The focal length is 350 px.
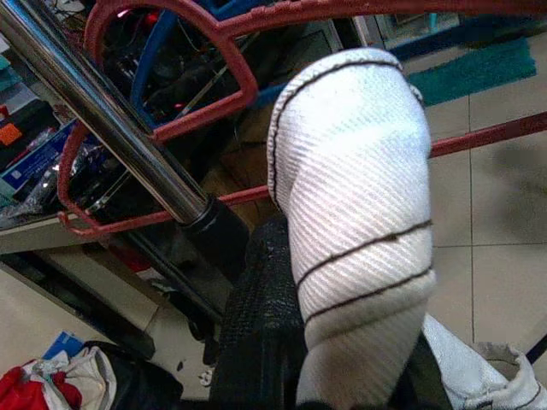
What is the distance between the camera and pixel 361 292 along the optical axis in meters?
0.063

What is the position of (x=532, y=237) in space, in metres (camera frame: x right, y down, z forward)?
(0.658, 0.083, 0.899)

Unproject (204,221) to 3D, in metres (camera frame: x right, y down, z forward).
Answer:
(-0.041, 0.009, 0.197)

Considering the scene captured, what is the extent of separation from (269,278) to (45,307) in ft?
4.191

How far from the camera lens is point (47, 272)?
1.026 m

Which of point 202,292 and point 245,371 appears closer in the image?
point 245,371

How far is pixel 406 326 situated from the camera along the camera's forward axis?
69mm

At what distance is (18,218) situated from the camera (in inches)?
24.93

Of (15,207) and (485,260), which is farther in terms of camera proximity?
(485,260)

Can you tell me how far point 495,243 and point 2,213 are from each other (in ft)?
3.828

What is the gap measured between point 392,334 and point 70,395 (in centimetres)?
111.1

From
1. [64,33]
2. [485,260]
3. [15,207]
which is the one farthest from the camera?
[485,260]

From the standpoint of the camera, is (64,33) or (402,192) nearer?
(402,192)

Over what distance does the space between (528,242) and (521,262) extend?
64 mm

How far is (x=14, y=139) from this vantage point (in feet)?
2.817

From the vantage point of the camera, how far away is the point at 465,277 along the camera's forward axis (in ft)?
2.999

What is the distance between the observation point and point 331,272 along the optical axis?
0.213 feet

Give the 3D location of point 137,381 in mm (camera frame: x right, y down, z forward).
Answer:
(-382, 481, 946)

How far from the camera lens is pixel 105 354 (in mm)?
996

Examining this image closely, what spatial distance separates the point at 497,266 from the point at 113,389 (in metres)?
1.057

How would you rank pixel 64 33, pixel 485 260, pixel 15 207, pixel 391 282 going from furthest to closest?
pixel 485 260, pixel 15 207, pixel 64 33, pixel 391 282

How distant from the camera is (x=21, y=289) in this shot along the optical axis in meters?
1.035

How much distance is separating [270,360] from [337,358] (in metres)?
0.016
